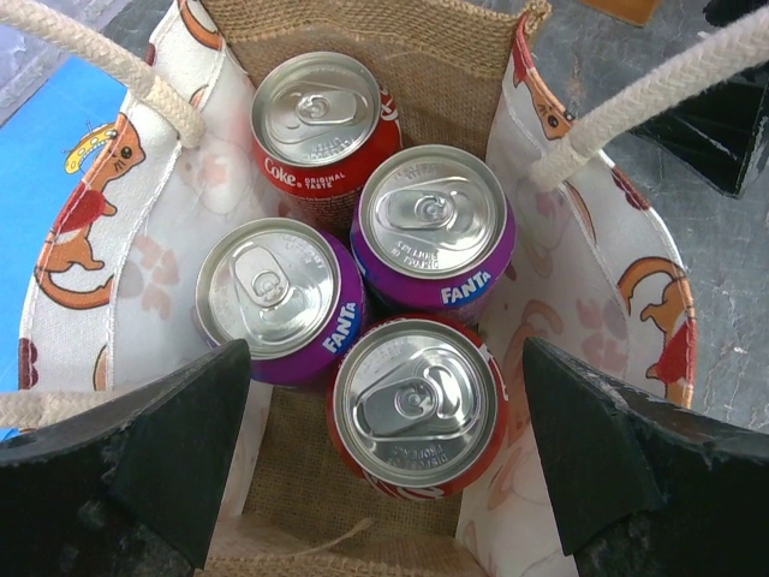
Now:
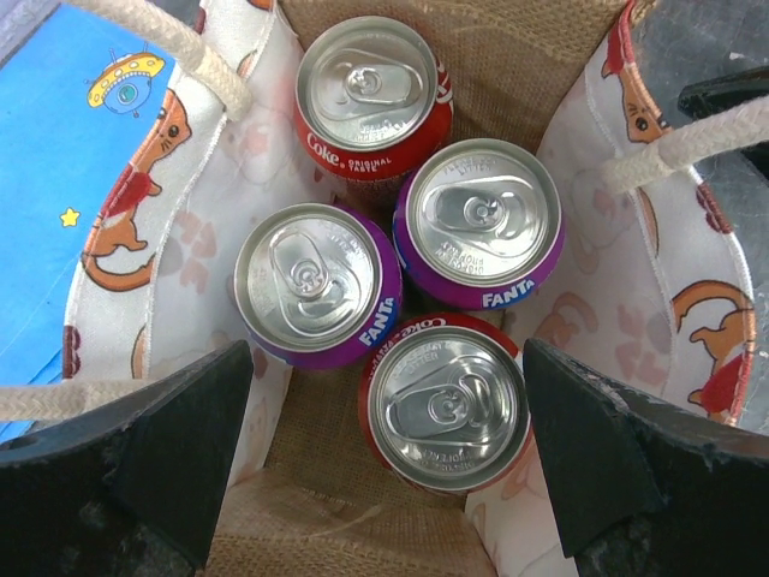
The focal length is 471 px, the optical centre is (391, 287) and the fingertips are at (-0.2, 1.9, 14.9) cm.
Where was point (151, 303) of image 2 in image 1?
[112, 323]
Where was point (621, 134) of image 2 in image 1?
[540, 134]
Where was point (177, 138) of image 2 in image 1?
[130, 160]
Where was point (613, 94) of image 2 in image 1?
[525, 99]
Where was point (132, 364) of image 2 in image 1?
[95, 382]
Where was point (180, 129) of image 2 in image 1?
[134, 151]
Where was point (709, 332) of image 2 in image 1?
[655, 307]
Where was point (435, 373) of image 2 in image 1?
[399, 368]
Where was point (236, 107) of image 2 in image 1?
[188, 132]
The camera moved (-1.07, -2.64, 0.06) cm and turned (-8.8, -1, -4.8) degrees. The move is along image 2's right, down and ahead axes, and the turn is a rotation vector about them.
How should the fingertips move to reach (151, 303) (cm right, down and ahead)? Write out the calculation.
In image 1: (112, 323)
Lens distortion: small
Corrected for the turn = (112, 323) rotated by (8.8, 1, 4.8) degrees = (123, 228)
Shift in y = 228 - 303 = -75 px
Pixels from centre = 228 - 287 = -59 px
Depth = (focal length * move down - pixels from centre * move ahead) / shift = (471 * (-2.64) - (-59) * 0.06) / (-75) = (-1243.44 - (-3.54)) / (-75) = -1239.9 / (-75) = 16.5 cm
Right of the camera = (x - centre x) * depth / focal length = (151 - 391) * 16.5 / 471 = -8.4 cm
Down from the camera = (y - centre y) * depth / focal length = (303 - 287) * 16.5 / 471 = 0.6 cm
Offset = (right, down, depth) - fingertips = (-8.4, 0.6, 16.5) - (-0.2, 1.9, 14.9) = (-8.2, -1.3, 1.6) cm
Would closing now pinch that exact spot? no
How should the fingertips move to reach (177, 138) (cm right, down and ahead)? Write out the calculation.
In image 1: (130, 160)
Lens distortion: small
Corrected for the turn = (130, 160) rotated by (8.8, 1, 4.8) degrees = (141, 57)
Shift in y = 57 - 138 = -81 px
Pixels from centre = 57 - 287 = -230 px
Depth = (focal length * move down - pixels from centre * move ahead) / shift = (471 * (-2.64) - (-230) * 0.06) / (-81) = (-1243.44 - (-13.8)) / (-81) = -1229.64 / (-81) = 15.2 cm
Right of the camera = (x - centre x) * depth / focal length = (177 - 391) * 15.2 / 471 = -6.9 cm
Down from the camera = (y - centre y) * depth / focal length = (138 - 287) * 15.2 / 471 = -4.8 cm
Offset = (right, down, depth) - fingertips = (-6.9, -4.8, 15.2) - (-0.2, 1.9, 14.9) = (-6.7, -6.7, 0.3) cm
Would closing now pinch that exact spot? no
